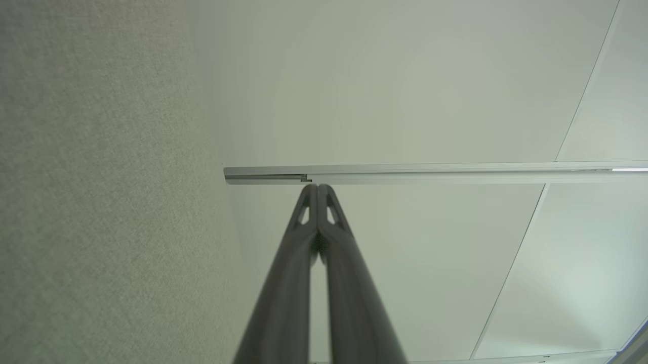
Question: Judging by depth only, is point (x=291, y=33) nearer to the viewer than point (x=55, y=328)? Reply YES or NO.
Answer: NO

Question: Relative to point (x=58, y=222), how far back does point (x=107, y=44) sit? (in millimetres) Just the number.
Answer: 34

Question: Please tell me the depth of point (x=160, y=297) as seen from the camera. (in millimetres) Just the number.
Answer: 223

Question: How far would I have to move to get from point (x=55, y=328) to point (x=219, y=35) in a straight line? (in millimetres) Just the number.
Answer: 552

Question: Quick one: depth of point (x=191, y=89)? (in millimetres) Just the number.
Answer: 289

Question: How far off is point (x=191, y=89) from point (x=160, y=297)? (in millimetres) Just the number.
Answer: 225

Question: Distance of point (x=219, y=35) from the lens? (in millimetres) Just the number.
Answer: 520

